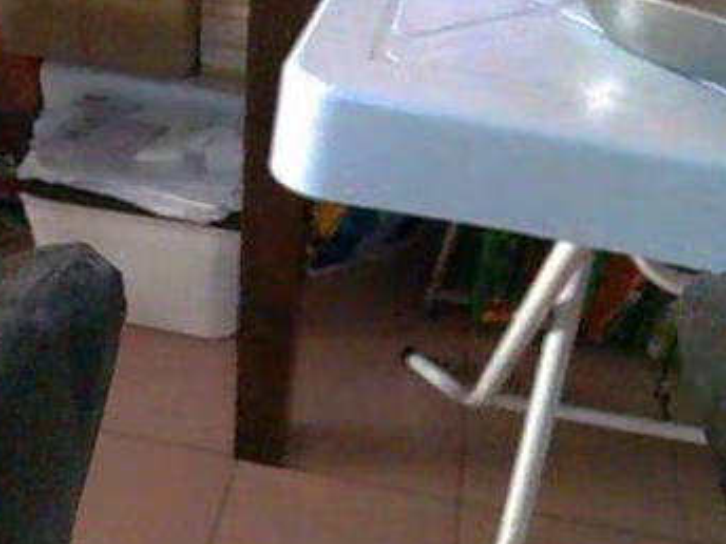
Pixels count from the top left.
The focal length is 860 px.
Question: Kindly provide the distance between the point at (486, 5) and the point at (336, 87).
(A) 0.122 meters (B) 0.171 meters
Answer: A

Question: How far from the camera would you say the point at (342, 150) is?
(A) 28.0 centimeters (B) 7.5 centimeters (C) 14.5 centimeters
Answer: A

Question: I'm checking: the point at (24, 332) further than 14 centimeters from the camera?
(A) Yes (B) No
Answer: B

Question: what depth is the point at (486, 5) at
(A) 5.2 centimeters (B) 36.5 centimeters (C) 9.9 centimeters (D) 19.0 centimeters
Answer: B

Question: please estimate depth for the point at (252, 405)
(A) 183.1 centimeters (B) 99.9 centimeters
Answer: B

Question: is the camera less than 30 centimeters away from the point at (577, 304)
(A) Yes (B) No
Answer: B

